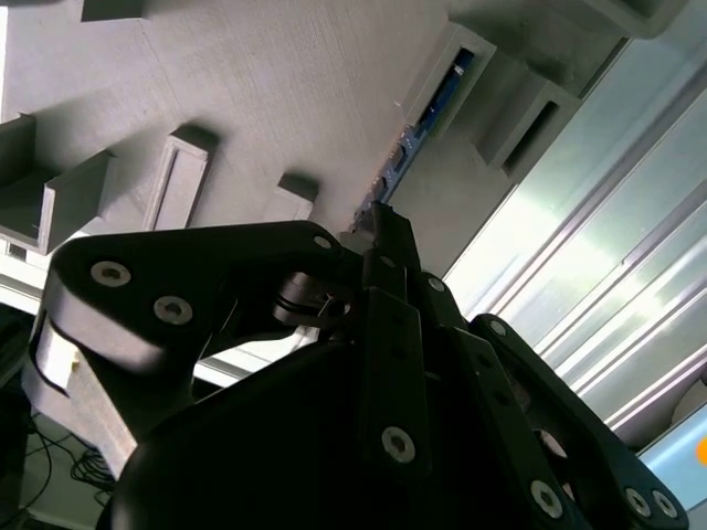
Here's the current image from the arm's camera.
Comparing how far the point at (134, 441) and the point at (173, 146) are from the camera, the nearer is the point at (134, 441).
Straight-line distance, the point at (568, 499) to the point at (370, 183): 0.15 m.
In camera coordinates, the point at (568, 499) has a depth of 0.07 m.
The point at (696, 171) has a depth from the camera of 0.19 m.
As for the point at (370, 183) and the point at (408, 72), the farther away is the point at (370, 183).
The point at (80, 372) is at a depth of 0.07 m.
